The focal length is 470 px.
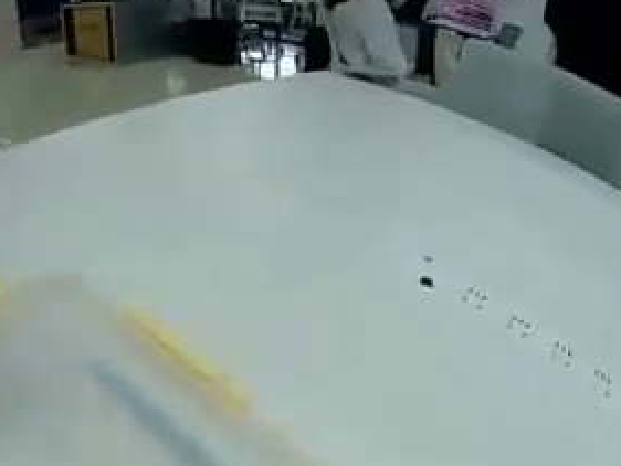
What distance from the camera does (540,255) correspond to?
444mm

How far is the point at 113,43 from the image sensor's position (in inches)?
154.66

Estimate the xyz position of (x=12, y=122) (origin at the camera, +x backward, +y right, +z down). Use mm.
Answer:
(-2516, -1870, -789)

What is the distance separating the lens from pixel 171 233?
1.193ft

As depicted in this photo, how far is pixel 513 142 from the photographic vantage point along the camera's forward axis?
2.640 ft

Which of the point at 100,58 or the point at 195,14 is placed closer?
the point at 100,58

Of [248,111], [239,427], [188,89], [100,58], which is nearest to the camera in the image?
[239,427]

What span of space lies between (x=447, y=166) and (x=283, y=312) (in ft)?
1.277

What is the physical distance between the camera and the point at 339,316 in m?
0.309

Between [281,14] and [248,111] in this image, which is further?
[281,14]

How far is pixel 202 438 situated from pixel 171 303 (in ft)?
0.407

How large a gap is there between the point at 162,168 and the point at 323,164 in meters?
0.183

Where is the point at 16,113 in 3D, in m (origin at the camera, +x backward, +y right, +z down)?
(-2.671, -1.948, -0.898)

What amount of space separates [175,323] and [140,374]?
0.072 metres

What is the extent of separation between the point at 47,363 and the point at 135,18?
4.653 metres

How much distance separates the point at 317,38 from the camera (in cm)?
388.8

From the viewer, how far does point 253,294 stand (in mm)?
313

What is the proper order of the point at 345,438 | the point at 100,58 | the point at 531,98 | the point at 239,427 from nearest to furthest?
the point at 239,427 < the point at 345,438 < the point at 531,98 < the point at 100,58

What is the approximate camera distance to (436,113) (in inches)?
33.69

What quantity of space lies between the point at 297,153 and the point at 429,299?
27.3 cm

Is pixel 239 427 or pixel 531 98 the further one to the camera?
pixel 531 98

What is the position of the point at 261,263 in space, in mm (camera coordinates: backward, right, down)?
(-346, -36, 23)

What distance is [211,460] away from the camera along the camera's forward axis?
6.92 inches
